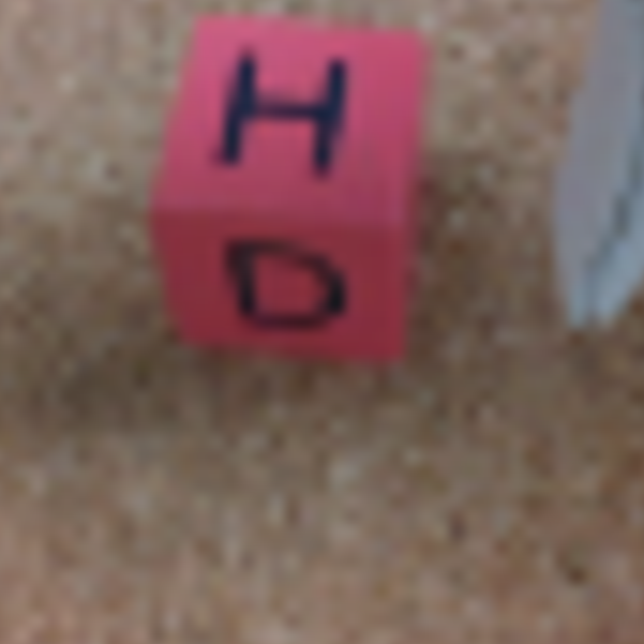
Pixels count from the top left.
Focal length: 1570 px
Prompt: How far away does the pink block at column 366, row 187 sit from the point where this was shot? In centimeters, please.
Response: 20.5 cm.

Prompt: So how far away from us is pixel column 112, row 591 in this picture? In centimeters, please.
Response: 21.8 cm.

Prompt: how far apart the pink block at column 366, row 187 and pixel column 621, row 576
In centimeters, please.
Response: 6.3 cm.

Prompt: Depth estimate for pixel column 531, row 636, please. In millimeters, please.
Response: 211 mm.

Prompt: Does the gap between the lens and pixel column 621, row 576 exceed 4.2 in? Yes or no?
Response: Yes.

